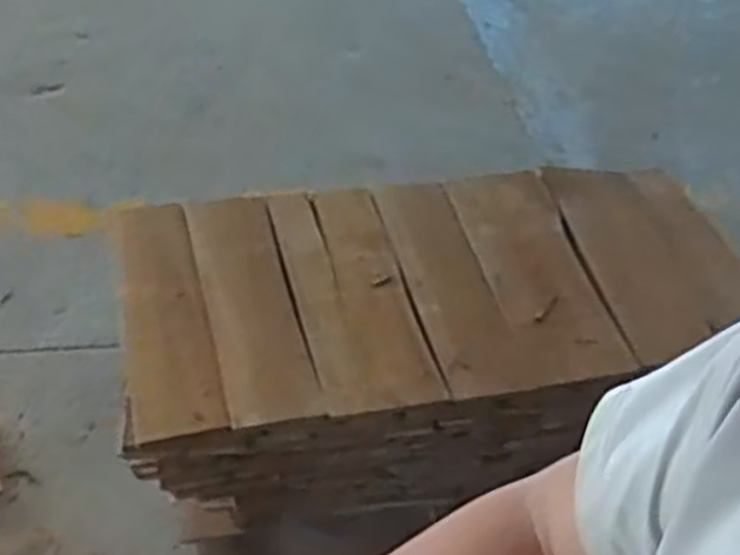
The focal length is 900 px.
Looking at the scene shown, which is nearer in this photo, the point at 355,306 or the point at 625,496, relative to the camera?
the point at 625,496

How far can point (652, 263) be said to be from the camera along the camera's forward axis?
1644 millimetres

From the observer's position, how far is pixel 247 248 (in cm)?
153.2

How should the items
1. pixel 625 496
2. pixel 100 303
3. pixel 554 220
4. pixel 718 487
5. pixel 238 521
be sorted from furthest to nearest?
pixel 100 303
pixel 554 220
pixel 238 521
pixel 625 496
pixel 718 487

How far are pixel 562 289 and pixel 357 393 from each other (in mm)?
448

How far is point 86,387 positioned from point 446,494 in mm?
787

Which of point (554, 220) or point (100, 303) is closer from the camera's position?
point (554, 220)

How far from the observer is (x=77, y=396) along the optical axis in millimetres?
1834

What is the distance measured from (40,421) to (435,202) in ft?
2.930

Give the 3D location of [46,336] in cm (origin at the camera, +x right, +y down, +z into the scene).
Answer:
(-71.1, 13.1, 196.5)

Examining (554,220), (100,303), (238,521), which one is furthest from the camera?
(100,303)

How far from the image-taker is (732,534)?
31.1 cm

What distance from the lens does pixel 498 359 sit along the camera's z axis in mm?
1476

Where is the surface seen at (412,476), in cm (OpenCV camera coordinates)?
(7.1, 33.4, 151.4)

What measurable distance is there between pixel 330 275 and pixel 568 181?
1.840ft

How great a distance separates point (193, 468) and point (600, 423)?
100.0 cm

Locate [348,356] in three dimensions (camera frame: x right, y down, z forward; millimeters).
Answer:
(-33, 125, 1418)

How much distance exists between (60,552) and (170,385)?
0.480 metres

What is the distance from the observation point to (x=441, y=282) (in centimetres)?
153.4

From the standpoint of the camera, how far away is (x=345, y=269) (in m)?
1.553

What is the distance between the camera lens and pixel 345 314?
58.42 inches

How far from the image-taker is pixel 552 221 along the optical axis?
1665 mm

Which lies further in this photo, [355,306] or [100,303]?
[100,303]
